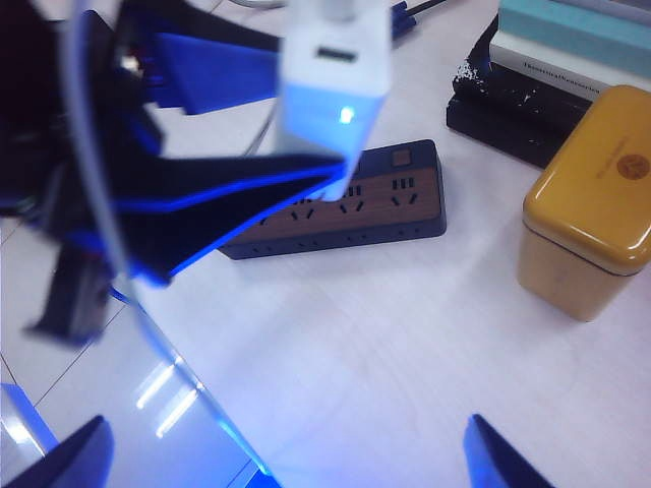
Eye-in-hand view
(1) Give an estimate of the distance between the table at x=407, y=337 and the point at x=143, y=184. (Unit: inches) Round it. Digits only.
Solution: 10
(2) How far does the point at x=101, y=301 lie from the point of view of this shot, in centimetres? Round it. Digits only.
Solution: 16
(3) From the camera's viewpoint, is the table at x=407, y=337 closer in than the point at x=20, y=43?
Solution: no
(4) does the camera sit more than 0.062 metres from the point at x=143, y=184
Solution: yes
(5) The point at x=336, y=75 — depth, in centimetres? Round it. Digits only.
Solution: 13
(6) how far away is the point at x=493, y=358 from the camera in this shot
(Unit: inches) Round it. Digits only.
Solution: 13
